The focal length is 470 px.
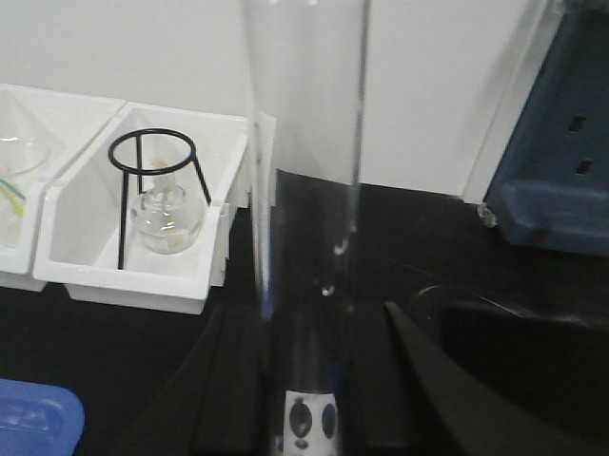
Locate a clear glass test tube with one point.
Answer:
[306, 153]

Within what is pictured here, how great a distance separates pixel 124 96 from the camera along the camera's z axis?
0.629m

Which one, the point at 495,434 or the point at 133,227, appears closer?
the point at 495,434

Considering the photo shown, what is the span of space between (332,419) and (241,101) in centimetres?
55.8

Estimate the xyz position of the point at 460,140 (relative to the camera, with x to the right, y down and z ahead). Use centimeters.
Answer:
(20.0, -9.7, 61.1)

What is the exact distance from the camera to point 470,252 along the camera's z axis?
22.54 inches

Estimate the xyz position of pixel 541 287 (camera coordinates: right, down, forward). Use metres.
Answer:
(0.267, 0.082, 0.537)

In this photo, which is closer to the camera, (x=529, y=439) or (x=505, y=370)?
(x=529, y=439)

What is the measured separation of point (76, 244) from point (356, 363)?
1.420 ft

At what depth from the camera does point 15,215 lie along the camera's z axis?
525 millimetres

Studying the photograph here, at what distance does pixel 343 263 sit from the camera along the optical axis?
105 millimetres

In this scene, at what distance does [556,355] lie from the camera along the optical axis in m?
0.470

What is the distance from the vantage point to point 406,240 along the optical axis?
0.579 meters

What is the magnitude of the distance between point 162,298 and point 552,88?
18.58 inches

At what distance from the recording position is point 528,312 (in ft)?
1.664

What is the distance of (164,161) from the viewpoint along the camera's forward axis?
0.495 m

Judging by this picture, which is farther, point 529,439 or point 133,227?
point 133,227

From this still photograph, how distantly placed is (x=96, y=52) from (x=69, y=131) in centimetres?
10.5

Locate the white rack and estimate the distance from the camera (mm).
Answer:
(309, 418), 95 mm
